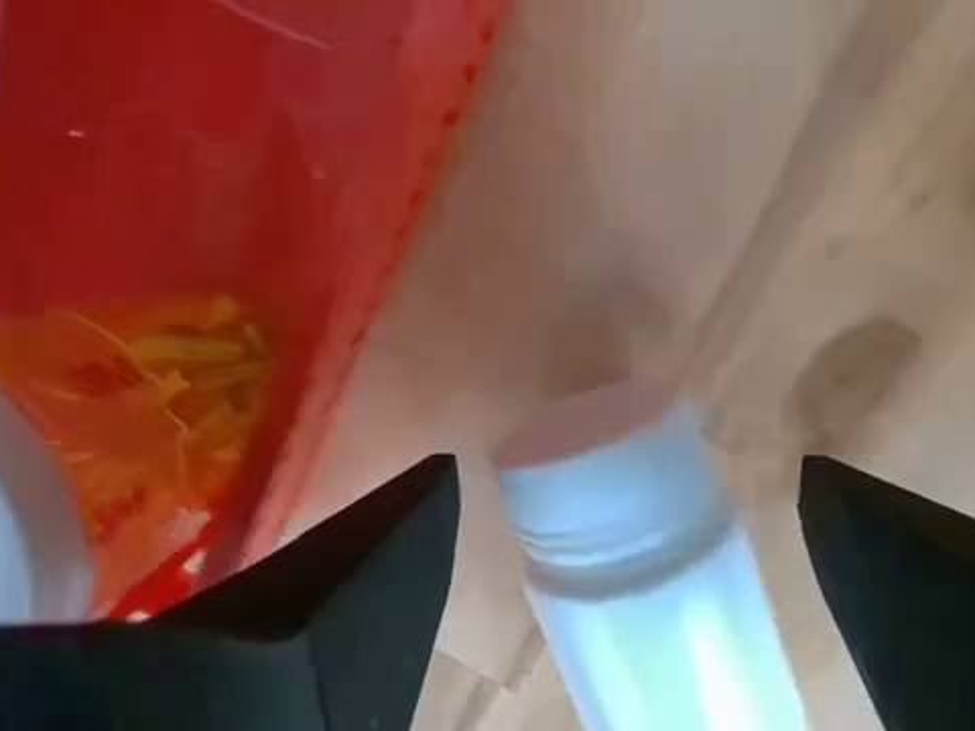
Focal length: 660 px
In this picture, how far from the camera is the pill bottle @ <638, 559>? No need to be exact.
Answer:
10 cm
